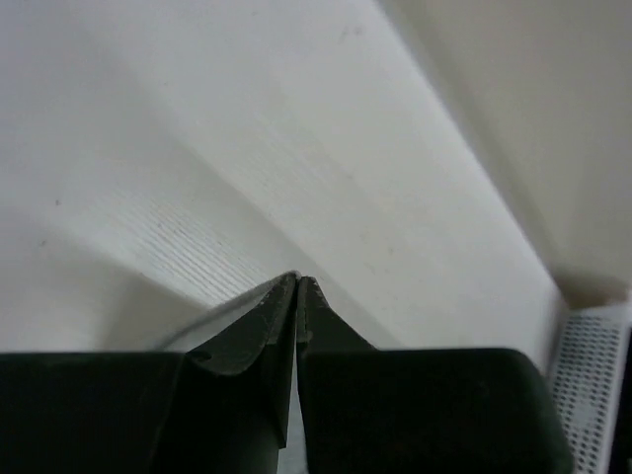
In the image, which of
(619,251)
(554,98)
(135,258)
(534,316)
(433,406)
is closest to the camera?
(433,406)

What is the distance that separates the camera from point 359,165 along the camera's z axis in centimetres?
39.2

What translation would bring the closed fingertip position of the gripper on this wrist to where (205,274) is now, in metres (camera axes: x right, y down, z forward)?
(-0.072, 0.007, 0.137)

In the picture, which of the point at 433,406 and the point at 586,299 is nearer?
the point at 433,406

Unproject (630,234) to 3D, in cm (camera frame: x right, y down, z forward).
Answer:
(47.1, -1.2, 55.7)

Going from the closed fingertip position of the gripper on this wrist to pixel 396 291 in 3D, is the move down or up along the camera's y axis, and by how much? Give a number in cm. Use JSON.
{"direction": "down", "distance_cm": 3.8}

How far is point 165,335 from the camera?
267 millimetres

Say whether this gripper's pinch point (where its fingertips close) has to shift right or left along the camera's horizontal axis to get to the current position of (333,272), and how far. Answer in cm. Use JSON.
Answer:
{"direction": "right", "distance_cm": 2.8}

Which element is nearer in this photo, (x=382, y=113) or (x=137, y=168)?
(x=137, y=168)

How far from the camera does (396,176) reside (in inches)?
16.92

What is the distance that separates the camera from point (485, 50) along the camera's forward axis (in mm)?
427

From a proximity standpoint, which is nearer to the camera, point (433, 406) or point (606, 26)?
point (433, 406)

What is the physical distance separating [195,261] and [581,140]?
47.6 cm

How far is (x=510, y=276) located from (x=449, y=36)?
0.371 meters

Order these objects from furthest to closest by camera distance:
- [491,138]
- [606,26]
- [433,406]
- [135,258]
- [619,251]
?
[619,251] > [491,138] > [606,26] > [135,258] > [433,406]

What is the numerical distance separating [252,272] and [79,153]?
5.73 inches

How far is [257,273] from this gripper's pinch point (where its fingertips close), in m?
0.169

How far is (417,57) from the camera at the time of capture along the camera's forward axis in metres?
0.459

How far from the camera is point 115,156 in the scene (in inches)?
9.79

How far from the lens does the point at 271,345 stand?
0.272 feet

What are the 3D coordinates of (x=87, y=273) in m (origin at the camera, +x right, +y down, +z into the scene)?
(-0.138, 0.019, 0.237)

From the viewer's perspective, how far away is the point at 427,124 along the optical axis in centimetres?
46.9

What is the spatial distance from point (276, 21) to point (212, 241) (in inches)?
7.86

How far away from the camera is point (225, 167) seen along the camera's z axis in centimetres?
29.8

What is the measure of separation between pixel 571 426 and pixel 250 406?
726 mm

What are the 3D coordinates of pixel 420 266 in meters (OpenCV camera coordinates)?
(0.132, 0.028, 0.454)

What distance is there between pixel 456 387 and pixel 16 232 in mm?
256
